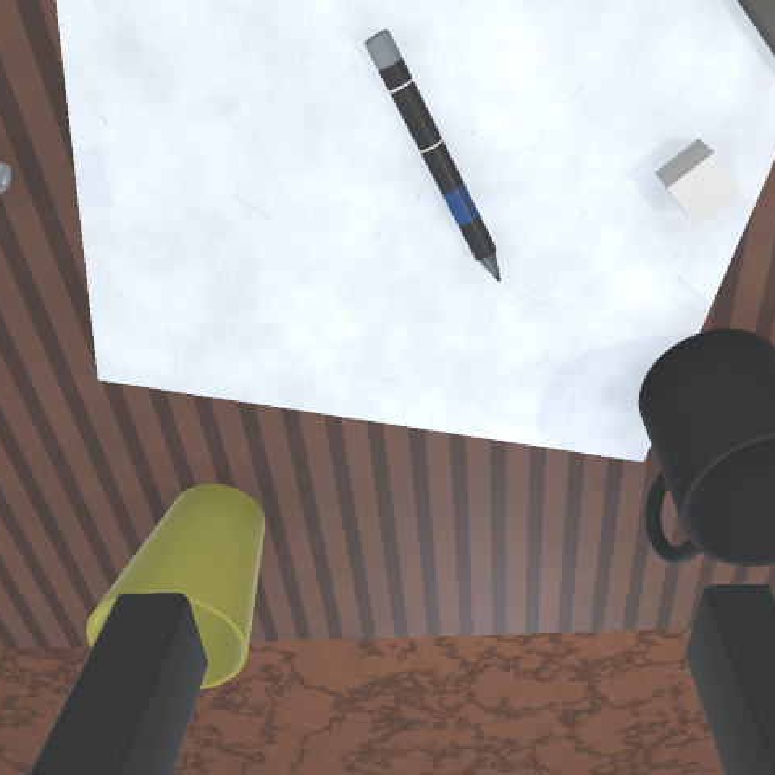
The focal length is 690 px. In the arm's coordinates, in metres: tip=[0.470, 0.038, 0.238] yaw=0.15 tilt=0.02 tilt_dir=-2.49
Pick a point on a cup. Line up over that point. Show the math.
Cup: at (202, 567)
Going straight down, the gripper lands at: (454, 191)
Offset right in the image ≈ -0.144 m
Offset up in the image ≈ -0.201 m
Image right, in the arm's axes = (cos(yaw), sin(yaw)) = (cos(0.15), sin(0.15)) = (0.989, 0.149)
Image up, in the arm's axes = (-sin(yaw), cos(yaw)) = (-0.149, 0.989)
Move = offset right × image right + offset up × image up = -0.144 × (0.989, 0.149) + (-0.201) × (-0.149, 0.989) = (-0.112, -0.220) m
Goal = tip + move = (0.470, 0.038) + (-0.112, -0.220) = (0.358, -0.182) m
Length of the move = √((-0.112)² + (-0.220)²) = 0.247 m
Lined up already (within 0.02 m)? 0.247 ≥ 0.02, so no
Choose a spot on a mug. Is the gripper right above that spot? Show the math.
Mug: at (756, 483)
Going straight down, the gripper lands at: (454, 191)
Offset right in the image ≈ 0.183 m
Offset up in the image ≈ -0.166 m
Image right, in the arm's axes = (cos(yaw), sin(yaw)) = (cos(0.15), sin(0.15)) = (0.989, 0.149)
Image up, in the arm's axes = (-sin(yaw), cos(yaw)) = (-0.149, 0.989)
Move = offset right × image right + offset up × image up = 0.183 × (0.989, 0.149) + (-0.166) × (-0.149, 0.989) = (0.206, -0.137) m
Goal = tip + move = (0.470, 0.038) + (0.206, -0.137) = (0.676, -0.099) m
Length of the move = √(0.206² + (-0.137)²) = 0.247 m
Lined up (within 0.02 m)? 0.247 ≥ 0.02, so no
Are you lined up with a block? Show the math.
Block: at (698, 181)
Going straight down, the gripper lands at: (454, 191)
Offset right in the image ≈ 0.117 m
Offset up in the image ≈ 0.011 m
Image right, in the arm's axes = (cos(yaw), sin(yaw)) = (cos(0.15), sin(0.15)) = (0.989, 0.149)
Image up, in the arm's axes = (-sin(yaw), cos(yaw)) = (-0.149, 0.989)
Move = offset right × image right + offset up × image up = 0.117 × (0.989, 0.149) + 0.011 × (-0.149, 0.989) = (0.114, 0.028) m
Goal = tip + move = (0.470, 0.038) + (0.114, 0.028) = (0.584, 0.066) m
Length of the move = √(0.114² + 0.028²) = 0.117 m
Lined up (within 0.02 m)? 0.117 ≥ 0.02, so no
